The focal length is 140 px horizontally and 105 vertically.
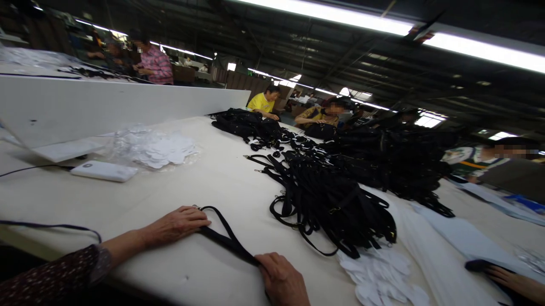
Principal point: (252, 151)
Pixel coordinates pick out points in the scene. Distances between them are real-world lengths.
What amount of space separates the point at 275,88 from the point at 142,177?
185.4cm

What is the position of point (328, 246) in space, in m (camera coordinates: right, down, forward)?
(0.240, 0.398, 0.433)

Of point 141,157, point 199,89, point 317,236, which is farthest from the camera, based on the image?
point 199,89

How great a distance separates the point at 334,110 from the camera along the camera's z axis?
1500 mm

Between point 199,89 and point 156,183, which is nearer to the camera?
point 156,183

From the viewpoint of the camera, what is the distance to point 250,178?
62.5cm

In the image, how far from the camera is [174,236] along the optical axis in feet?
1.07

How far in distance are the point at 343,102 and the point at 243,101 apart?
1.04m

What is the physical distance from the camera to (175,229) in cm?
32.7

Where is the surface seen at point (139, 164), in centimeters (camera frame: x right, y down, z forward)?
(-44.1, 6.2, 53.2)

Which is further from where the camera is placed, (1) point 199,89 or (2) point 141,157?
(1) point 199,89

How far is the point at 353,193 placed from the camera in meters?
0.52

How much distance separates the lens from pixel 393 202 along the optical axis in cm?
75.0

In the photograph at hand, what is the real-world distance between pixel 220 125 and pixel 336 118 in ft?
4.53

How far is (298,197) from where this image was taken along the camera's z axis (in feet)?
1.78

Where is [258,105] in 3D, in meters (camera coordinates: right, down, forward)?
(0.071, -0.814, 1.791)

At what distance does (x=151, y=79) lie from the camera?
1.92m

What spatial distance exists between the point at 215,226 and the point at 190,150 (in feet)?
1.48

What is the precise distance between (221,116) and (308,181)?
85.4 centimetres

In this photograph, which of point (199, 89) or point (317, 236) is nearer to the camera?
point (317, 236)

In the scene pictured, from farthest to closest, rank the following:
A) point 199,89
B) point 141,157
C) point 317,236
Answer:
point 199,89
point 141,157
point 317,236

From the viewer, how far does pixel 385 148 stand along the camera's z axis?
85.3cm

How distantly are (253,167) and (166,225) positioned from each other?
467 millimetres
